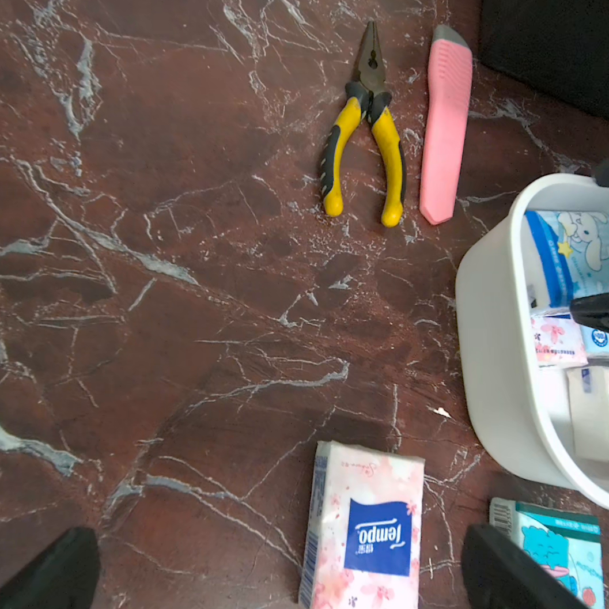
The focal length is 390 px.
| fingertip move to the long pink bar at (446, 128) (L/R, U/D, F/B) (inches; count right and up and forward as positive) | (5, 3, 10) |
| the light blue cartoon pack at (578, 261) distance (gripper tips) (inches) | 8 |
